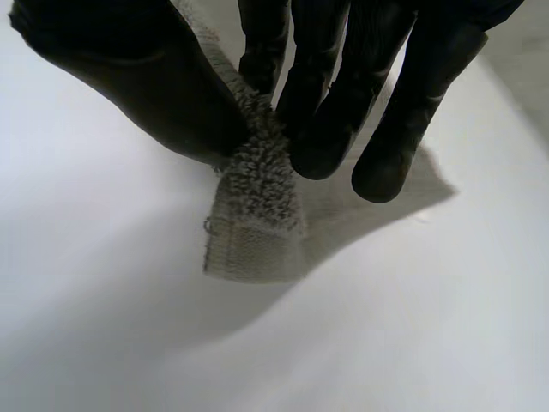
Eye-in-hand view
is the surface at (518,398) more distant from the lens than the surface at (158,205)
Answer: Yes.
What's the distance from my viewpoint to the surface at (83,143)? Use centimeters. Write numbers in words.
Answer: Twenty-three centimetres.
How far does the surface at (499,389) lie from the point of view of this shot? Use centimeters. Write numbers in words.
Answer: Thirty centimetres.
